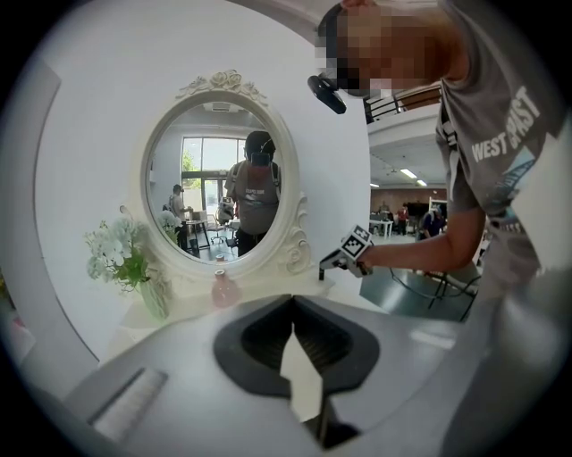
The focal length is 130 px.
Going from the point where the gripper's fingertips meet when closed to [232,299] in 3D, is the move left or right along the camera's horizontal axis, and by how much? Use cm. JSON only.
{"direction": "left", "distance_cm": 19.9}

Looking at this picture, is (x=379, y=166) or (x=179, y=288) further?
(x=379, y=166)

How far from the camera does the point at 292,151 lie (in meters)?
0.444

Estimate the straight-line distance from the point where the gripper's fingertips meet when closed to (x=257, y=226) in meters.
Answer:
0.390

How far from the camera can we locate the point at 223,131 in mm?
357

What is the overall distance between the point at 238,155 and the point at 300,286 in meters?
0.534

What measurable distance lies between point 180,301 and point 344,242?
0.569 m

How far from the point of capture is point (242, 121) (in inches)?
14.57

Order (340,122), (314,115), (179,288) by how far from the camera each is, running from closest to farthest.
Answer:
(179,288) → (314,115) → (340,122)

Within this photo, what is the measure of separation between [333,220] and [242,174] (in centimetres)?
47.3

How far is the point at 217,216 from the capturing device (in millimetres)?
412

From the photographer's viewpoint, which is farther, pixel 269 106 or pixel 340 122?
pixel 340 122

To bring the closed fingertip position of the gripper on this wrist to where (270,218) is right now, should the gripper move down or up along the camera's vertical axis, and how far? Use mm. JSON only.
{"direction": "up", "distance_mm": 100}

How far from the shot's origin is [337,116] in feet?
1.920

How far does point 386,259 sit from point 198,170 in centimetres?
63.2

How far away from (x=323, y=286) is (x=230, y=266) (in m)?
0.359

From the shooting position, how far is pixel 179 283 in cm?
34.1

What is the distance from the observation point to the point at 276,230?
47.6 centimetres

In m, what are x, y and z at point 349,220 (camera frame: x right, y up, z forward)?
(0.344, 0.065, 0.741)

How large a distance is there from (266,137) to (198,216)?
1.162 ft

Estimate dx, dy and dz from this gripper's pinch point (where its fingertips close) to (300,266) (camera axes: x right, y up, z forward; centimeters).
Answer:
(3.9, -9.7, 44.9)

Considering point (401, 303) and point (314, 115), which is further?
point (401, 303)

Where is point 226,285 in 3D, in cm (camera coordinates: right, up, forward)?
(-20.3, -17.4, 39.2)

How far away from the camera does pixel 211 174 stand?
0.374 meters

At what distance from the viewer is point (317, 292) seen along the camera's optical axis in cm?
47.7

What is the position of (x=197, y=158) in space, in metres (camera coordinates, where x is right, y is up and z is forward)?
(-0.290, 0.229, 0.342)

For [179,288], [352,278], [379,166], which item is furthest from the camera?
[379,166]
